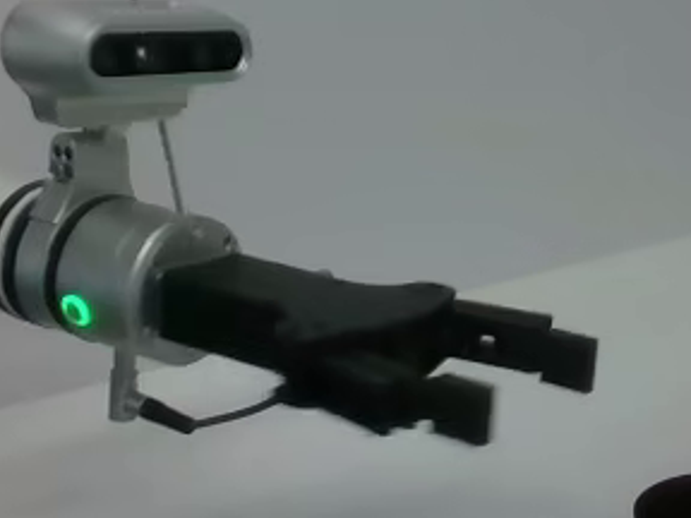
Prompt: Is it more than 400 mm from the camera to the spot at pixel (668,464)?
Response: yes

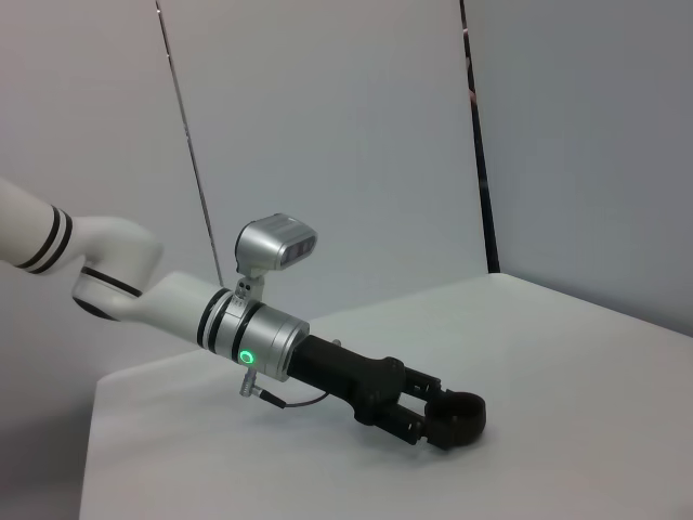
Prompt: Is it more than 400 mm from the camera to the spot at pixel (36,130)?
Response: yes

